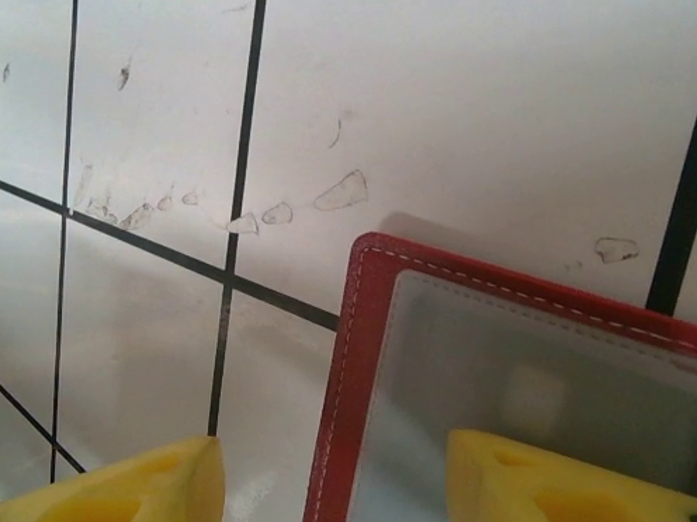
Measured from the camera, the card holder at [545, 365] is 3.7 in away.
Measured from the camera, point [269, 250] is 5.5 in away.
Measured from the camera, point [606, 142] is 3.6 in away.
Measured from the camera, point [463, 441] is 3.3 in away.
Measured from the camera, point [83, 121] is 7.7 in away.
